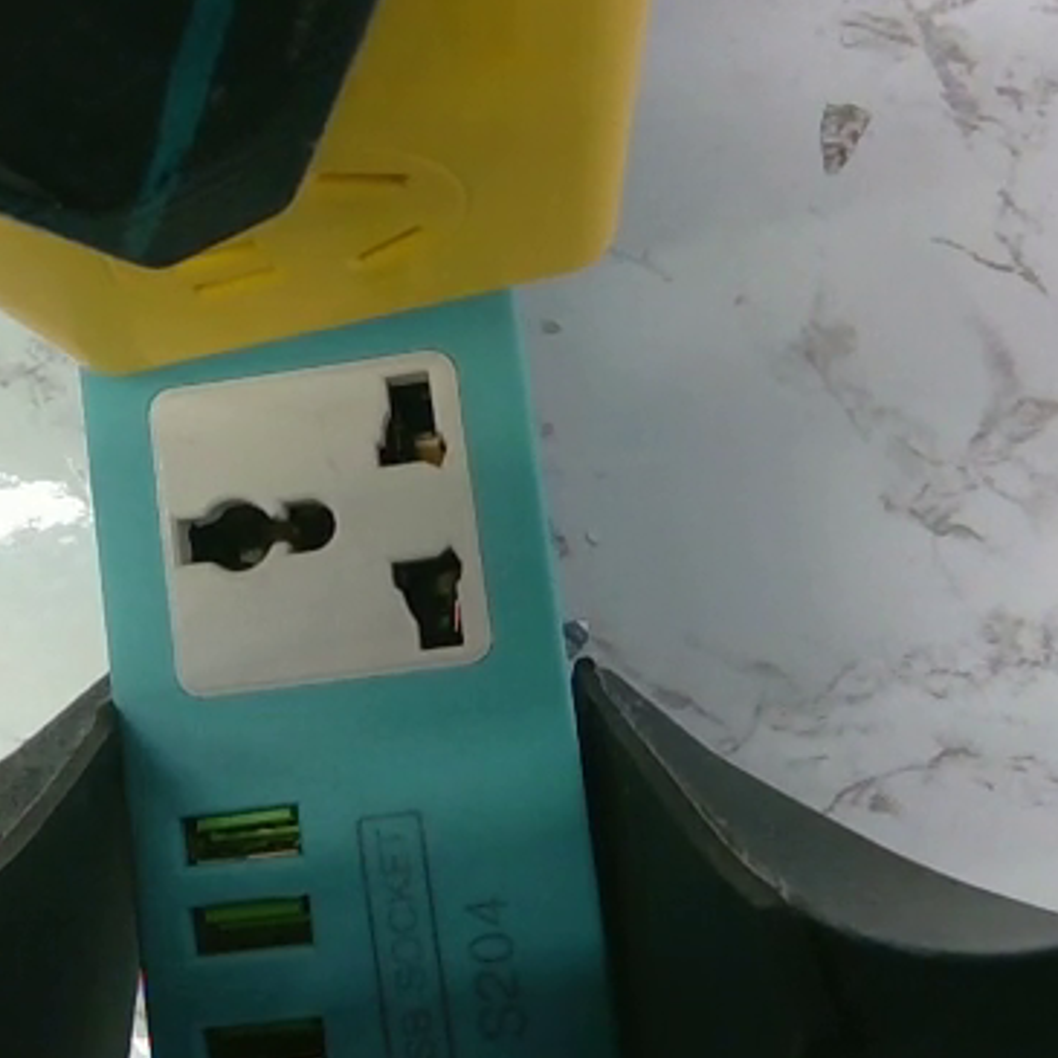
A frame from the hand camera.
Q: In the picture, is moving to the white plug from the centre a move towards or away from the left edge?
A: Towards
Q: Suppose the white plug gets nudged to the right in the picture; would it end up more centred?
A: Yes
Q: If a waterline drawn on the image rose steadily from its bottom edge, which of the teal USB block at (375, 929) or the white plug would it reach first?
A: The teal USB block
